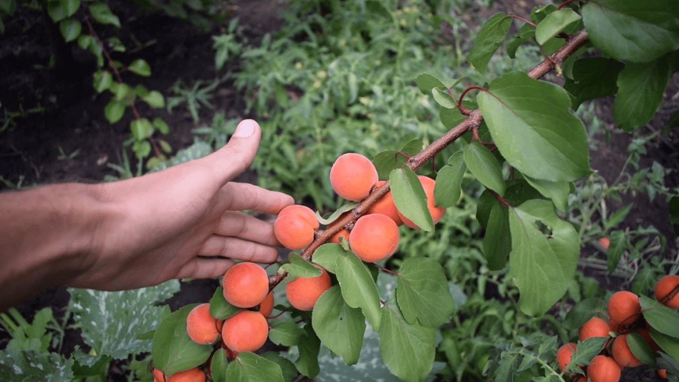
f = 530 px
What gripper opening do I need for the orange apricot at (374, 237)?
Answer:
43 mm.
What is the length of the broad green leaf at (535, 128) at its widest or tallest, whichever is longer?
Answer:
94 mm.
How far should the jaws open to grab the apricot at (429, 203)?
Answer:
42 mm.
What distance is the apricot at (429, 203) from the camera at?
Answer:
462 mm.
